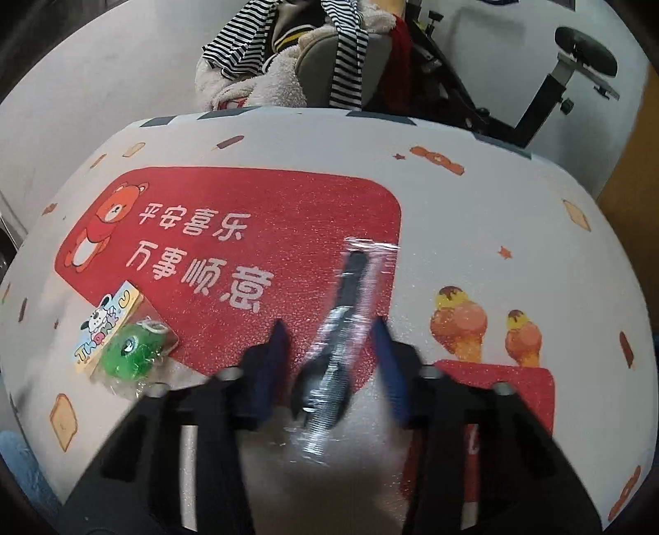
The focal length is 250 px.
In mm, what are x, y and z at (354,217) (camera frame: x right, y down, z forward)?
(18, -34, 179)

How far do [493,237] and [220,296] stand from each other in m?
0.20

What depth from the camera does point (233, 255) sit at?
0.16m

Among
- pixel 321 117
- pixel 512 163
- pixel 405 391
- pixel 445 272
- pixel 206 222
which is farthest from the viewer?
pixel 321 117

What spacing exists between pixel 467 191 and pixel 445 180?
0.91 inches

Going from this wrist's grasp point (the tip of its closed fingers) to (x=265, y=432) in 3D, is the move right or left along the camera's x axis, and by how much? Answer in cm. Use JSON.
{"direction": "left", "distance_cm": 3.1}

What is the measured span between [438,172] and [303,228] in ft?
0.47

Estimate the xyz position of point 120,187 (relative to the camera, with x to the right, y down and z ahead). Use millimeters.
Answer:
(-278, -102, 239)

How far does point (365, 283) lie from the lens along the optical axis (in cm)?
14.6

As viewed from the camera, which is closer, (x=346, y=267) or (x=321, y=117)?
(x=346, y=267)

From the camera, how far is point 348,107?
1.651 ft

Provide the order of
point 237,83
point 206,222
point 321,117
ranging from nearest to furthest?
point 206,222, point 321,117, point 237,83

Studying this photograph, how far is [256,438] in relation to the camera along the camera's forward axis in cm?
9.6

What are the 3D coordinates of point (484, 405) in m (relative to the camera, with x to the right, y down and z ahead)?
(0.051, 0.047, 0.062)

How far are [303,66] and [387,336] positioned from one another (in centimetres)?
51.8

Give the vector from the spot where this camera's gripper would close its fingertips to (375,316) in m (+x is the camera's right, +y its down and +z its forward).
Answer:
(0.023, -0.008, 0.004)

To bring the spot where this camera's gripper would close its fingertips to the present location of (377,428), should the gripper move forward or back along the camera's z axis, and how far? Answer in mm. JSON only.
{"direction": "back", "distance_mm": 31}

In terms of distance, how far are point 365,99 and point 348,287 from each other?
68.4 centimetres

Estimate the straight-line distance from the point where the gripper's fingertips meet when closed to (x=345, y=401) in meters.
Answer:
0.04

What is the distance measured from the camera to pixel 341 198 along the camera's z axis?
19.2 centimetres

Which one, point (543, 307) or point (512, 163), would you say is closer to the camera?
point (543, 307)

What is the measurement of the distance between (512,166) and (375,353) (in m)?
0.28

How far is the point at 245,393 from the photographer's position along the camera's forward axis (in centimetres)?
7.4

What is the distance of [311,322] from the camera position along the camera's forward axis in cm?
13.3

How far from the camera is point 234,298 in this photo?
5.61 inches

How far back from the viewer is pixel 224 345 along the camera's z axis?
0.12 meters

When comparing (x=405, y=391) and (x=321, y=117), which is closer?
(x=405, y=391)
